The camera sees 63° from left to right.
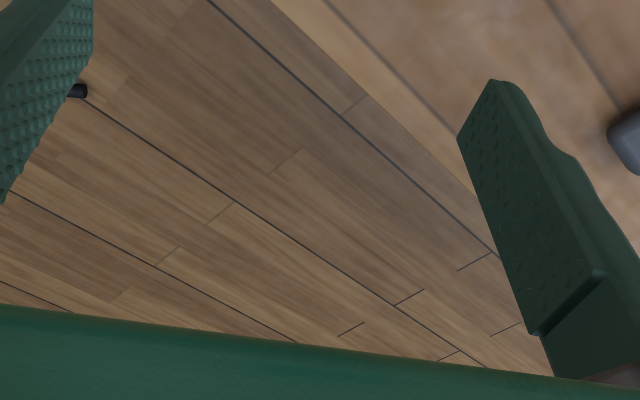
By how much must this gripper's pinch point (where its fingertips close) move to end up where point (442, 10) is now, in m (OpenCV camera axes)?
(0.098, -0.107, 0.252)

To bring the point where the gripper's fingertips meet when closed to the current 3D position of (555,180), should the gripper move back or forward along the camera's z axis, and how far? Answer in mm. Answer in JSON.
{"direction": "back", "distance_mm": 27}

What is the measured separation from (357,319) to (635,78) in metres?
1.65

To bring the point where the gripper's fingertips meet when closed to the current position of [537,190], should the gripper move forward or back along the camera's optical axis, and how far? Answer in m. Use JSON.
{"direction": "back", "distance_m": 0.026}

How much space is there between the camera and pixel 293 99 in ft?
4.33

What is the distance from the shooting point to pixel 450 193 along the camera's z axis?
1555mm

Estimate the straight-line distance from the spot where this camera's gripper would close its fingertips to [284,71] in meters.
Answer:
1.16

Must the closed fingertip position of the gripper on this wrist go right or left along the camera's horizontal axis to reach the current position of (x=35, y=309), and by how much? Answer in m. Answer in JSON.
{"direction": "left", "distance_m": 0.020}

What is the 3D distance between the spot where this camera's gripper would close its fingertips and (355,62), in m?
0.29

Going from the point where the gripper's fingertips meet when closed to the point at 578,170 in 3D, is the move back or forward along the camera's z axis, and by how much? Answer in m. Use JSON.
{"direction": "back", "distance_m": 0.022}

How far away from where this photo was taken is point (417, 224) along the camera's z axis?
64.60 inches

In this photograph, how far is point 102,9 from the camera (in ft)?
3.77

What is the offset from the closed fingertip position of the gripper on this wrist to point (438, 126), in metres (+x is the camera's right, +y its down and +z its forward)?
(0.112, -0.029, 0.324)

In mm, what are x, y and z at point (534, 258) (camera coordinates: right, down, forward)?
(45, 12, 111)

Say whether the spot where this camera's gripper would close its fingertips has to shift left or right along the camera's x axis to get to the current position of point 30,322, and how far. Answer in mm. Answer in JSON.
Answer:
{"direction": "left", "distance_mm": 19}

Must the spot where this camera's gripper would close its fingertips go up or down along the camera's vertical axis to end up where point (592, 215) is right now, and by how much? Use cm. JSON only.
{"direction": "down", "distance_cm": 3.9}

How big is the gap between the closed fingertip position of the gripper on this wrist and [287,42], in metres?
1.12

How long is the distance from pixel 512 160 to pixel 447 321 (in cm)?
199.2

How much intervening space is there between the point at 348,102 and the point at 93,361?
1316mm

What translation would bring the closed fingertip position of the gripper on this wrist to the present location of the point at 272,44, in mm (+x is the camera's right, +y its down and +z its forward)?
(-105, -326, 1076)
